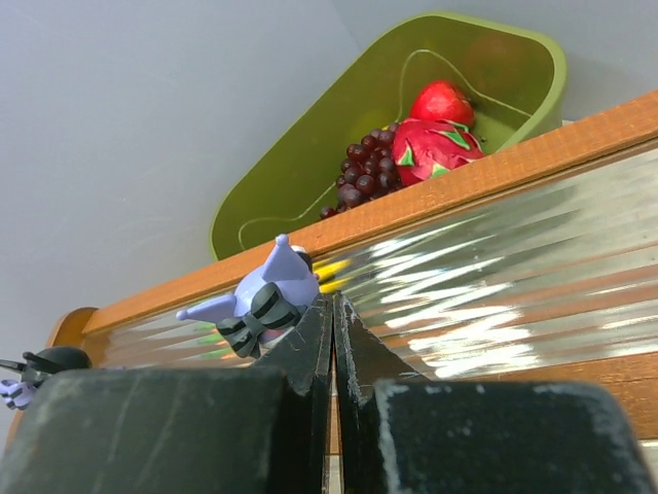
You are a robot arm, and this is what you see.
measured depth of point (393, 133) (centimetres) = 49
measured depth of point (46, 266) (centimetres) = 49
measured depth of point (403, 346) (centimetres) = 15
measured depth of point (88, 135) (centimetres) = 47
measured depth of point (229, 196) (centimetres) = 52
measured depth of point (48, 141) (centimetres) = 45
